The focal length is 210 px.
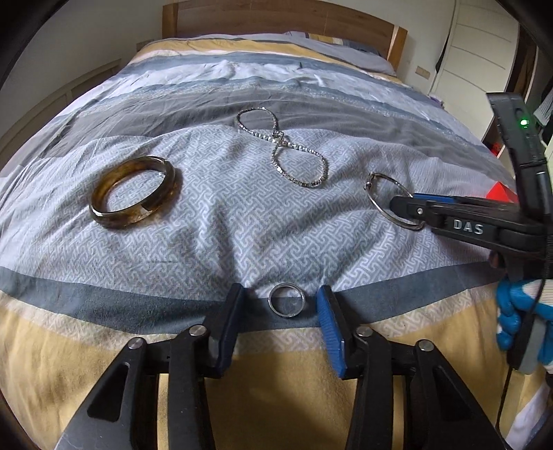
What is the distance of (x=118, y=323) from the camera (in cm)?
8.0

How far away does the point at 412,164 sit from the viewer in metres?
0.21

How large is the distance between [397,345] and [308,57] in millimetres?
1217

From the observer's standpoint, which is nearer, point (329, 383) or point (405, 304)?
point (329, 383)

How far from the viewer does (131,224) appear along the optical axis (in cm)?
11.5

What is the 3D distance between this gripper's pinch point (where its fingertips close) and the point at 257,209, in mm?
53

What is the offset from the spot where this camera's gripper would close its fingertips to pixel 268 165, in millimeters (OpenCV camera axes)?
(-10, -91, 32)

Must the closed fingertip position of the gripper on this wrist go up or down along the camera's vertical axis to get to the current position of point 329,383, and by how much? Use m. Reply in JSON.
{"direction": "down", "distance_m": 0.034}

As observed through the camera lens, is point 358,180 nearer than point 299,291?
No

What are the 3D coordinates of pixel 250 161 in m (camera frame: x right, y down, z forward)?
(-0.025, -0.060, 0.164)

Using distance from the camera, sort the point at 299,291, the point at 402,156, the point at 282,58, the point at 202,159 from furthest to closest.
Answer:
the point at 282,58, the point at 402,156, the point at 202,159, the point at 299,291

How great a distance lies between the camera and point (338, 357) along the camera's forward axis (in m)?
0.07

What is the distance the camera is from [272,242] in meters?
0.12

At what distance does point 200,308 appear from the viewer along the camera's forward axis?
0.10 meters

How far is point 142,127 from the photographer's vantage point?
192mm

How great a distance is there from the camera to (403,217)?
0.15m

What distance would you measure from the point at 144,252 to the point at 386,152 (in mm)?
255

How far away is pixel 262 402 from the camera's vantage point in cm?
7.2

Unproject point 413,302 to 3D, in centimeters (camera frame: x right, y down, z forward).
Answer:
(8.1, 4.1, 10.8)

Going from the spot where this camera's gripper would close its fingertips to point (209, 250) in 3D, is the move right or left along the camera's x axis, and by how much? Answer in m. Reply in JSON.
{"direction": "left", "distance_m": 0.039}

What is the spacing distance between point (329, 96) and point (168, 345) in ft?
1.42

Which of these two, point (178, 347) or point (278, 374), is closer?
point (178, 347)

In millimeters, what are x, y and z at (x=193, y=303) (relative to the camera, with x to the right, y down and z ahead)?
(-43, 34, 96)

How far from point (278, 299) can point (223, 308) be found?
29 mm

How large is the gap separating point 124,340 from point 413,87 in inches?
90.63

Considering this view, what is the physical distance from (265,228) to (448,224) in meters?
0.12

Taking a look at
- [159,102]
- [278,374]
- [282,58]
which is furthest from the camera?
[282,58]
